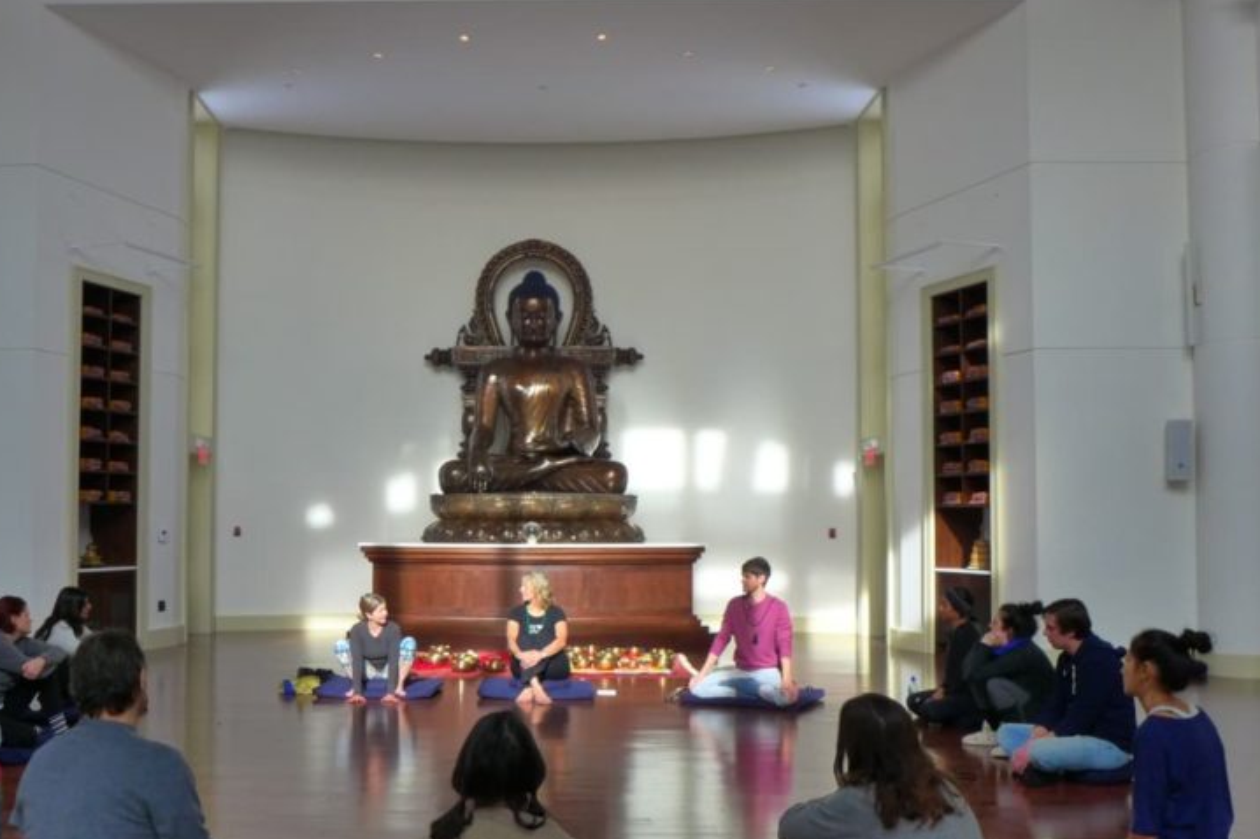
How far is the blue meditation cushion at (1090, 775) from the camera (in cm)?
531.2
